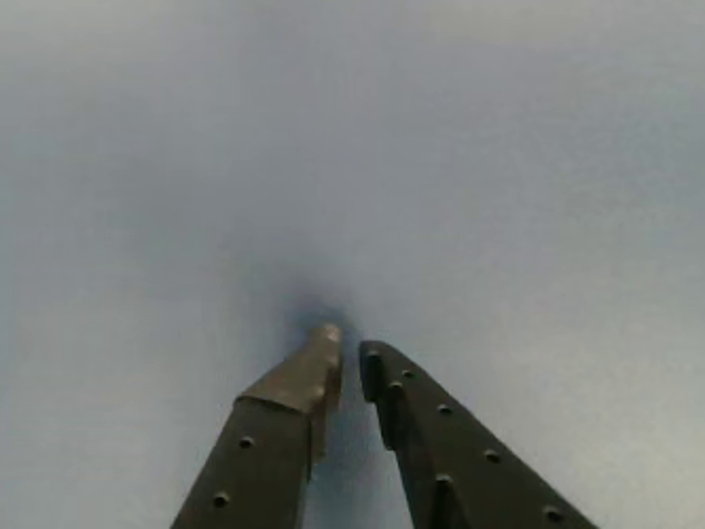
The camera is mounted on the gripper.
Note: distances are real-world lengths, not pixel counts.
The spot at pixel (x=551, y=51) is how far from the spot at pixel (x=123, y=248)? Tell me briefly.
I'd say 0.125 m.

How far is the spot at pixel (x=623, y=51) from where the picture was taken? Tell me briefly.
Close to 0.140 m.

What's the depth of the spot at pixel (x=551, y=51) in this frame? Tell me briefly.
Looks like 0.139 m.

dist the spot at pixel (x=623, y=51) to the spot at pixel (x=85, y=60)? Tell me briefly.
Close to 0.142 m.

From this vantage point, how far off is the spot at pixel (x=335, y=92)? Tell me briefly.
About 0.135 m from the camera.

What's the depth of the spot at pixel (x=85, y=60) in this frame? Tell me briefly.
Around 0.128 m.

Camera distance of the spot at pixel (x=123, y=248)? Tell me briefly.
Close to 0.135 m.

